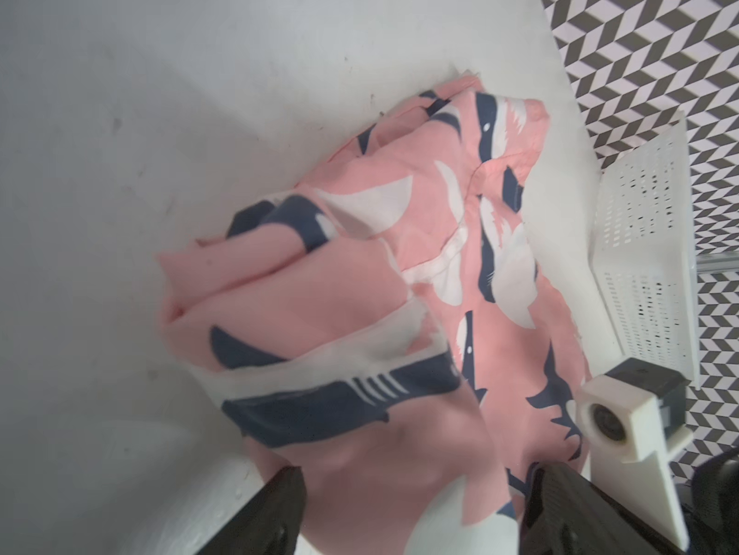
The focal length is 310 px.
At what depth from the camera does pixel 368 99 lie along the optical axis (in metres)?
0.16

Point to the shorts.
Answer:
(371, 313)

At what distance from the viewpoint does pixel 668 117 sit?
1.330ft

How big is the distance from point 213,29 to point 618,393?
22.4 centimetres

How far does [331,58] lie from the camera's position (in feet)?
0.48

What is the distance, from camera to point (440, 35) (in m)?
0.21

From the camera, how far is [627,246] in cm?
37.1

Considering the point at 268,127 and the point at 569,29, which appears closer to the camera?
the point at 268,127

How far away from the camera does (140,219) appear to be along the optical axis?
97 mm

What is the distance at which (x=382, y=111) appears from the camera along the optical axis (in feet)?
0.54

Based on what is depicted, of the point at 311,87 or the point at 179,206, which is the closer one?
the point at 179,206

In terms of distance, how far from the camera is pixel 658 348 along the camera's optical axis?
0.43 metres

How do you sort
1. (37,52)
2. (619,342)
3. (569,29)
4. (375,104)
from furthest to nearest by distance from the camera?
(619,342), (569,29), (375,104), (37,52)

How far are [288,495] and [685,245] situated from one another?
1.470 ft

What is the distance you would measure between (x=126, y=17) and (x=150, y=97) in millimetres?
20

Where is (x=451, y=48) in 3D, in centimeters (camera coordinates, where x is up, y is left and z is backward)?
(15.1, -5.9, -21.8)

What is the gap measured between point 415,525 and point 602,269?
0.44m

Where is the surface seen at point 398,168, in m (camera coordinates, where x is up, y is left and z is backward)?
(0.039, -0.012, -0.119)
